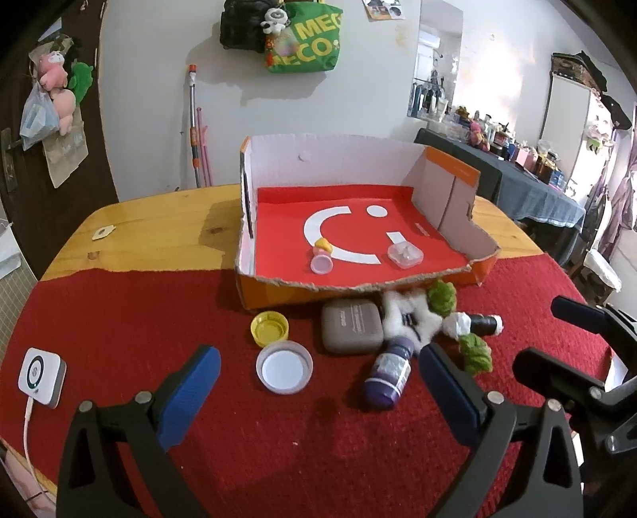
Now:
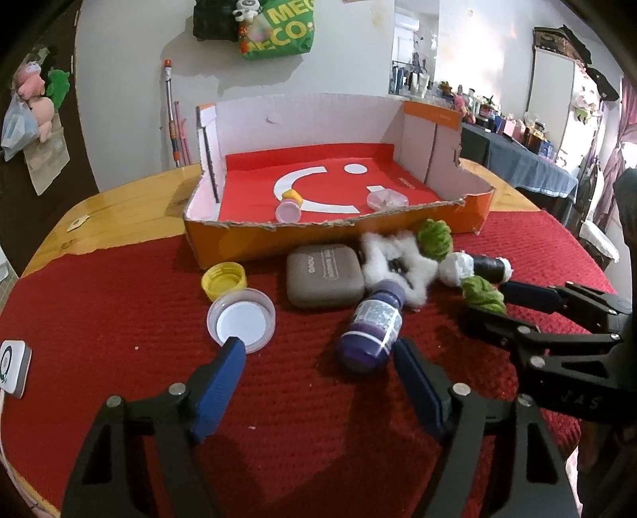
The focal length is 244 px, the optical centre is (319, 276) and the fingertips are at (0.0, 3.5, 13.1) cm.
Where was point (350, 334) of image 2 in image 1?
[372, 381]
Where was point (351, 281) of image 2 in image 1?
[374, 335]
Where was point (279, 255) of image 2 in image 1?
[314, 303]
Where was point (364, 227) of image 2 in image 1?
[386, 288]
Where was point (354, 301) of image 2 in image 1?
[375, 349]
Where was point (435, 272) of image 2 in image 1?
[439, 327]
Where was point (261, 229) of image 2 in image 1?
[305, 289]
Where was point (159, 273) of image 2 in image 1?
[202, 308]
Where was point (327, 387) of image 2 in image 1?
[352, 414]
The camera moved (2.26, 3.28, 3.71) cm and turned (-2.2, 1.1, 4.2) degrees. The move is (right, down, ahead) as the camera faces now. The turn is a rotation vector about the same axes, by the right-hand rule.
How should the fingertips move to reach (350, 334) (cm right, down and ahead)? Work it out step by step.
Match in image 1: (372, 381)
Lens distortion: too large to triangulate
Estimated depth ≈ 11.5 cm
Right of the camera = (x - centre x) × depth / focal length = (350 - 319) × 11.5 / 244 = 1.5 cm
Down from the camera = (y - centre y) × depth / focal length = (334 - 276) × 11.5 / 244 = 2.7 cm
Offset = (right, down, depth) - fingertips = (1.5, 2.7, 11.5) - (0.0, 3.5, 13.1) = (1.5, -0.8, -1.6) cm
Between the fingers? maybe
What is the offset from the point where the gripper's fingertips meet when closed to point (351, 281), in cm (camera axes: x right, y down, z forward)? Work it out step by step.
Match in image 1: (374, 335)
Lens distortion: small
Without the rotation = (374, 335) rotated by (2.2, -1.1, -4.2) degrees = (372, 321)
Parallax in y = 321 - 281 = 40 px
Pixels from centre = 321 - 276 = 45 px
Depth = (focal length × move down - pixels from centre × move ahead) / parallax = (244 × 3.28 - 45 × 3.71) / 40 = (800.32 - 166.95) / 40 = 633.37 / 40 = 15.8 cm
Right of the camera = (x - centre x) × depth / focal length = (351 - 319) × 15.8 / 244 = 2.1 cm
Down from the camera = (y - centre y) × depth / focal length = (281 - 276) × 15.8 / 244 = 0.3 cm
Offset = (right, down, depth) - fingertips = (2.1, 0.3, 15.8) - (0.0, 3.5, 13.1) = (2.1, -3.2, 2.7) cm
Between the fingers? no
